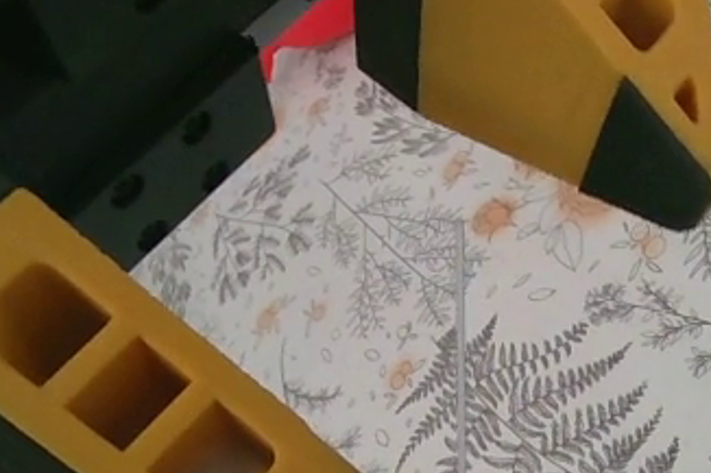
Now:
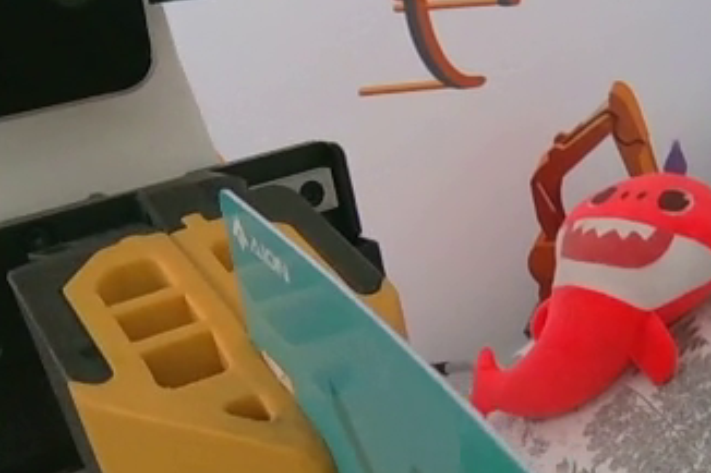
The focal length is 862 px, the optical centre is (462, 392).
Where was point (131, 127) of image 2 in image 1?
out of view
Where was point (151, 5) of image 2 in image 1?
moved
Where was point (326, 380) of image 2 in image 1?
moved
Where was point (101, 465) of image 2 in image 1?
moved
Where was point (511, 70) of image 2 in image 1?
out of view
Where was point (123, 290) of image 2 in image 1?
out of view
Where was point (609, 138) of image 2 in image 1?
out of view
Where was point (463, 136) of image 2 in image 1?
out of view
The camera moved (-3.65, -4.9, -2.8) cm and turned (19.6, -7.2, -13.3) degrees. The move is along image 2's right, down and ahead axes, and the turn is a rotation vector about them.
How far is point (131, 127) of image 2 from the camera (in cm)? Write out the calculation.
Match in image 1: out of view, so can't triangulate
Depth by eye ≈ 16.5 cm
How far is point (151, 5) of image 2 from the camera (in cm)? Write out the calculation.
Match in image 1: it moved, so can't triangulate
Depth by eye ≈ 15.4 cm
